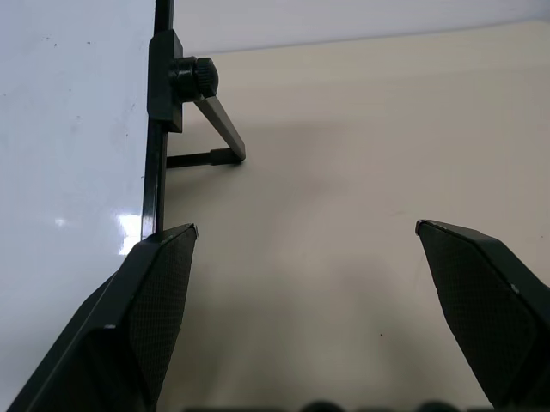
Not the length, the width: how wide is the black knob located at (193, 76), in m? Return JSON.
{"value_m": 0.02}
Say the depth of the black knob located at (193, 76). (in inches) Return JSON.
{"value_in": 5}
